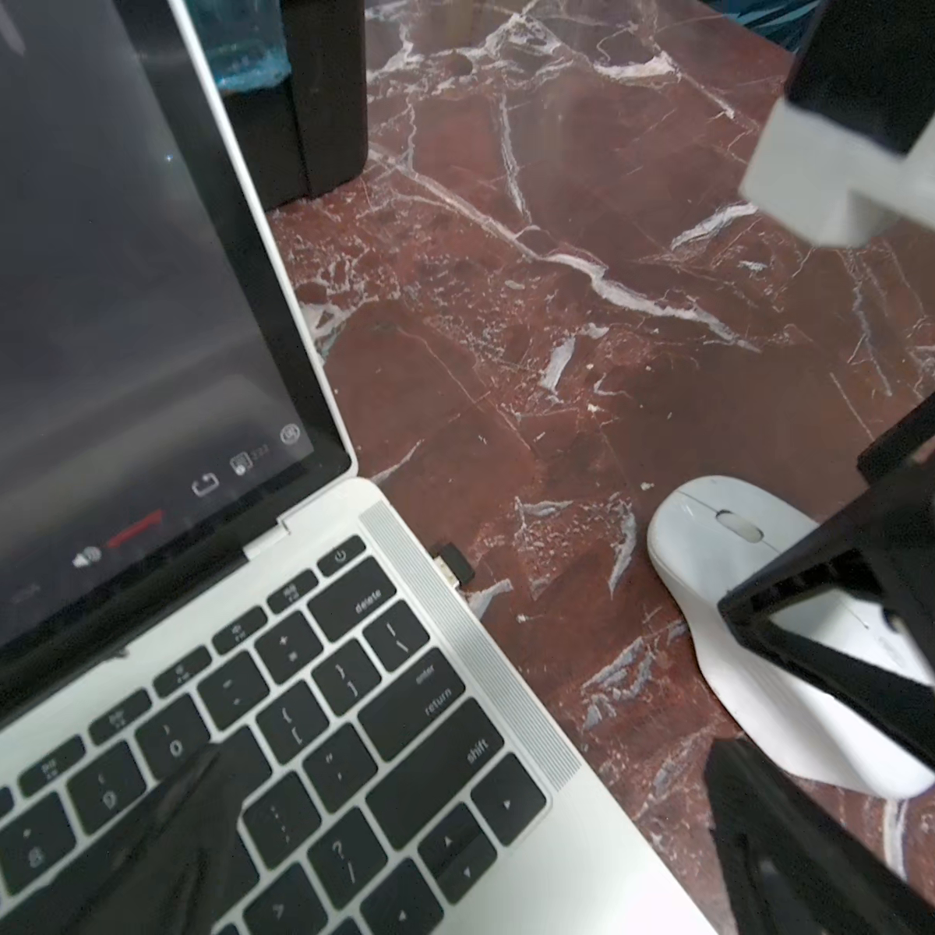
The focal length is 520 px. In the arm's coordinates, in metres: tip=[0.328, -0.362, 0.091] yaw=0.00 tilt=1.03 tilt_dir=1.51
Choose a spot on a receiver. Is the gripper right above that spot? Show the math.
Receiver: pixel (457, 562)
Going straight down, the gripper lands at: (450, 780)
Error right in the picture ≈ 0.002 m
Error up in the picture ≈ 0.064 m
Picture right, in the arm's axes = (cos(yaw), sin(yaw)) = (cos(0.00), sin(0.00)) = (1.000, 0.000)
Picture up, in the arm's axes = (-sin(yaw), cos(yaw)) = (0.000, 1.000)
Move = error right × picture right + error up × picture up = 0.002 × (1.000, 0.000) + 0.064 × (0.000, 1.000) = (0.002, 0.064) m
Target = tip + move = (0.328, -0.362) + (0.002, 0.064) = (0.330, -0.298) m
Length of the move = √(0.002² + 0.064²) = 0.064 m
Lined up (within 0.02 m)? 0.064 ≥ 0.02, so no
